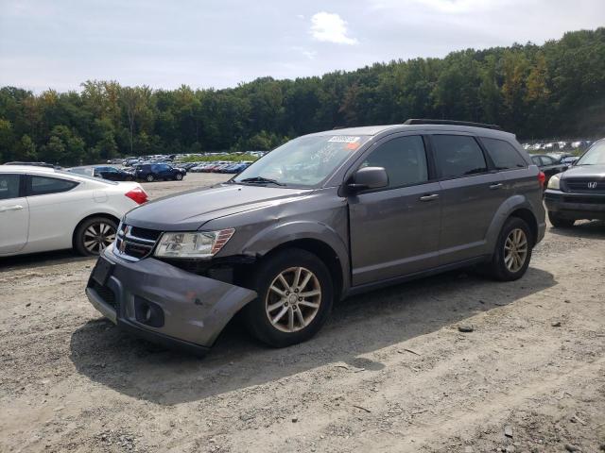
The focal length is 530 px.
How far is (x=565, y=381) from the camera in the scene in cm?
363

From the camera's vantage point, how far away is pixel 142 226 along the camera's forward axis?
13.8ft

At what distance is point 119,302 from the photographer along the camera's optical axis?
4004 millimetres

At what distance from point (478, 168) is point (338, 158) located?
1.88 m

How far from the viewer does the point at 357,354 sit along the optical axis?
13.6 ft

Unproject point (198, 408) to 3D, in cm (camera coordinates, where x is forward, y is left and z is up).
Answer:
(336, 65, -115)

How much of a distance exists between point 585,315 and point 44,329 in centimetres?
501

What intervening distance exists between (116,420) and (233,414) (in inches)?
27.9

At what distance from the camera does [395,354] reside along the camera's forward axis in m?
4.14

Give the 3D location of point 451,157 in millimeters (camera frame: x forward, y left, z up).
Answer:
(5598, -1569, 732)

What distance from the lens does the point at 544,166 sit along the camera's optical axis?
18.8 m

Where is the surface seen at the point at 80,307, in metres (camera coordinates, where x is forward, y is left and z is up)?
(5.48, 2.29, -0.83)

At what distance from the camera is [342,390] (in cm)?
354

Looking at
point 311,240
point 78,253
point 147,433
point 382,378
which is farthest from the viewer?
point 78,253

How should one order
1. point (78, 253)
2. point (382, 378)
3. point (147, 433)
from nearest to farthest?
point (147, 433), point (382, 378), point (78, 253)

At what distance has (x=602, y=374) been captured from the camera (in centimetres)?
373

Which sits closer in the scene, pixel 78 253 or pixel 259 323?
pixel 259 323

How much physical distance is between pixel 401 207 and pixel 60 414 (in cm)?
323

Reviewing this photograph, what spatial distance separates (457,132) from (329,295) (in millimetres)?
2534

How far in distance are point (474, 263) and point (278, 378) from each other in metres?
2.94

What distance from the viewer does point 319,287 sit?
4340 mm

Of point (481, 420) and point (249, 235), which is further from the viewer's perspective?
point (249, 235)
